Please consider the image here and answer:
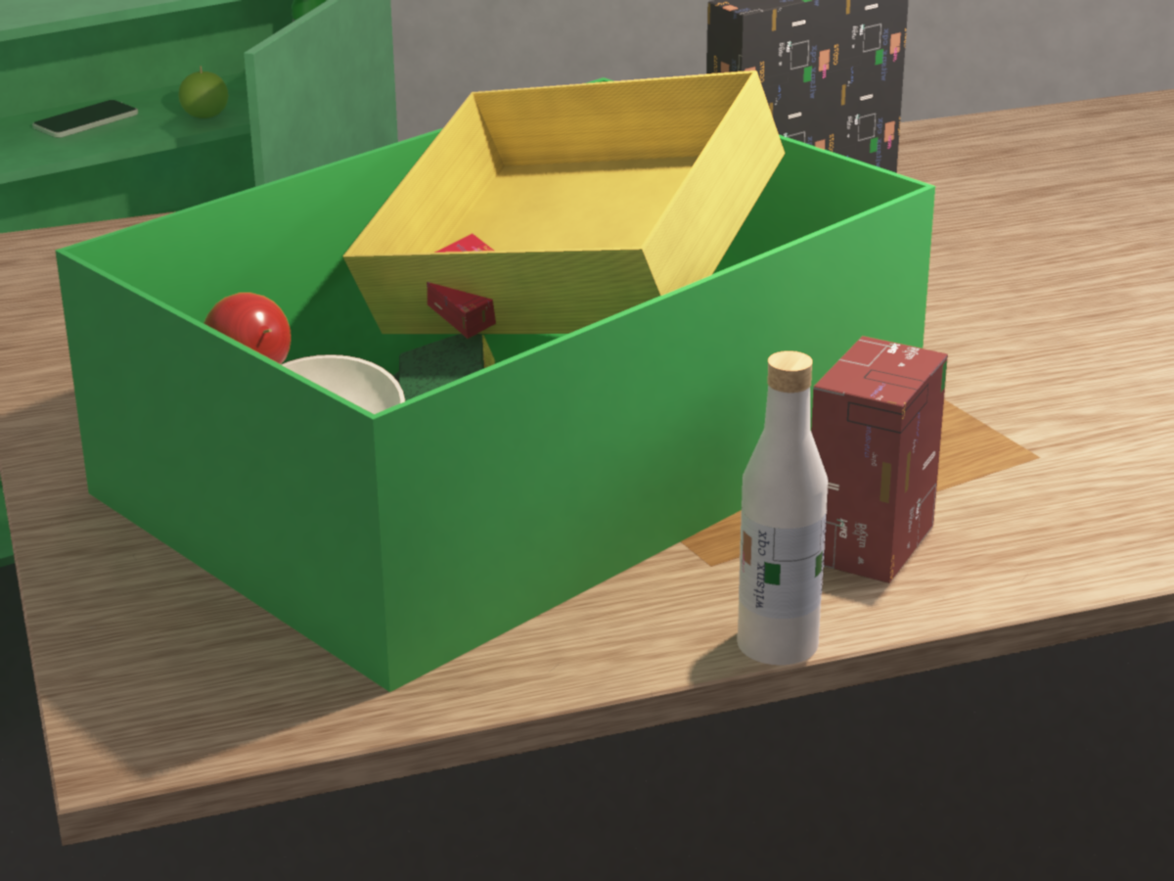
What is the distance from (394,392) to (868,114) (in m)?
0.612

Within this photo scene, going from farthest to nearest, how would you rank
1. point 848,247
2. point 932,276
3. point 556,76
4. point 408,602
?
point 556,76 → point 932,276 → point 848,247 → point 408,602

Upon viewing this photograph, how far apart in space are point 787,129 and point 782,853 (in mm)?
1000

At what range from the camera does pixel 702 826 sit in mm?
2597

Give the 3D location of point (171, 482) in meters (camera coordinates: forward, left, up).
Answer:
(1.625, 0.324, -0.032)

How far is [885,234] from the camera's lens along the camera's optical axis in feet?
5.641

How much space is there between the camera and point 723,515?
5.561 feet

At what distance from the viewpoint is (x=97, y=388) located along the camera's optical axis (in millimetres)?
1664

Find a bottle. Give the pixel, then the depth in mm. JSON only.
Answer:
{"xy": [783, 525], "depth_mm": 1458}

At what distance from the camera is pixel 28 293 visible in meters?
2.103

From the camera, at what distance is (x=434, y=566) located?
1474 millimetres

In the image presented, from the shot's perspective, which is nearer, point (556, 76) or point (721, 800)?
point (721, 800)

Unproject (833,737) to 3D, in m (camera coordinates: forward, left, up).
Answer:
(2.758, -0.326, -0.393)

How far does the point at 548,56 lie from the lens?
4332mm

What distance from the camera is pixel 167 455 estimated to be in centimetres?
161.5

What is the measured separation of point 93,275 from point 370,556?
349 millimetres

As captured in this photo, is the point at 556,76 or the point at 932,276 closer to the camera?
the point at 932,276

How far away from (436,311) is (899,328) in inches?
15.64
